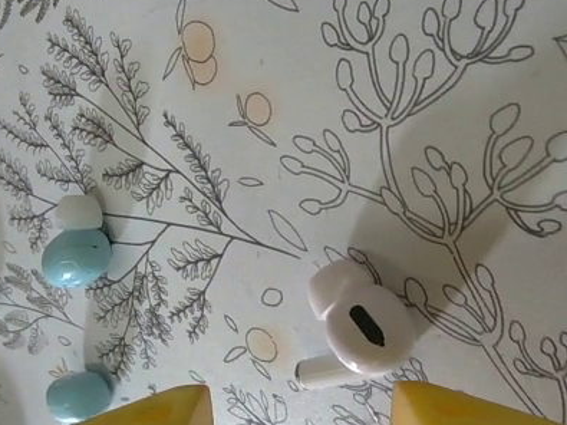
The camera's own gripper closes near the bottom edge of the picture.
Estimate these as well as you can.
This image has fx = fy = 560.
[request] which direction should the robot hand go, and how much, to face the white earbud straight on
Use centimeters. A rough figure will do.
[reply] right by 1, up by 1
[request] how far do the fingers have to go forward to get to the white earbud
Use centimeters. A rough figure will do. Digits only.
[reply] 1
